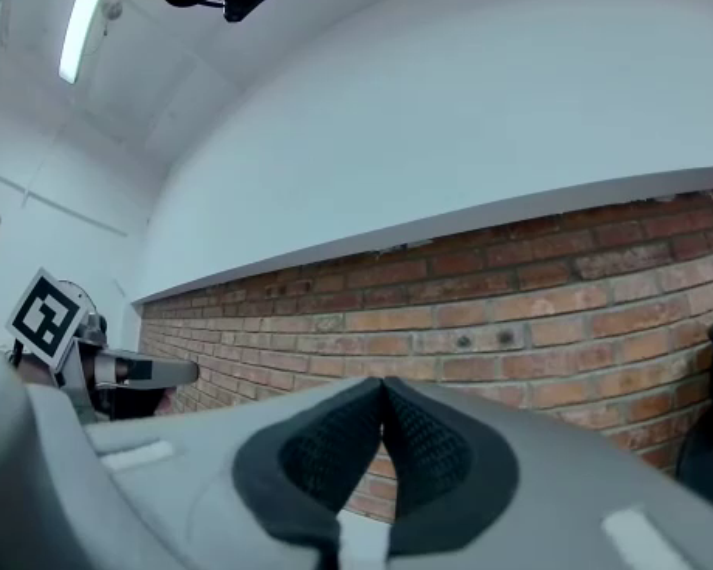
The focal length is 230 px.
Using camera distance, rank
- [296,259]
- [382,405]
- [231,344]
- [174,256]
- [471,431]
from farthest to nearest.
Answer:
[174,256]
[231,344]
[296,259]
[382,405]
[471,431]

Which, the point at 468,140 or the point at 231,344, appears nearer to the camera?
the point at 468,140

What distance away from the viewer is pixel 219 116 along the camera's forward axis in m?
1.767

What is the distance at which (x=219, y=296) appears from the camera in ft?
3.451

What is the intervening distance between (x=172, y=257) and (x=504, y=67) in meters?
1.753

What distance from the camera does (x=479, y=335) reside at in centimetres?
44.3

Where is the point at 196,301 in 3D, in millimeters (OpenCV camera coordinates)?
(-897, 105, 1207)

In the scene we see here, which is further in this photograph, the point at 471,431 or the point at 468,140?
the point at 468,140

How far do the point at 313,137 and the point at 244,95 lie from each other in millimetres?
1597

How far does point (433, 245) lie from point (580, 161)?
360 millimetres

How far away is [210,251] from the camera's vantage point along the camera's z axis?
2.975 ft

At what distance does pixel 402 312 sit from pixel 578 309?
1.253ft

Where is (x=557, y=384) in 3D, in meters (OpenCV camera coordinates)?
(0.371, 0.202, 0.338)

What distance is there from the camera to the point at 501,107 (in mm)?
364

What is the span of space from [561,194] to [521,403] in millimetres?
401

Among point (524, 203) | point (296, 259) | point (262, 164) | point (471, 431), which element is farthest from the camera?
point (262, 164)

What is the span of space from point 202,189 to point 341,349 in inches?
51.60

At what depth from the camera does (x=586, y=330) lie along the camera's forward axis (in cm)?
32.5

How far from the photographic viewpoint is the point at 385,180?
0.486m

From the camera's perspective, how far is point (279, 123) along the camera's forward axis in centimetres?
89.2

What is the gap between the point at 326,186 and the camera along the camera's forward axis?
23.20 inches

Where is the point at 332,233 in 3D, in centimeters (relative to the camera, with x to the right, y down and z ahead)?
(-5.7, -11.9, 53.3)

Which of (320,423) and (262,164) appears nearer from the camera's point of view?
(320,423)
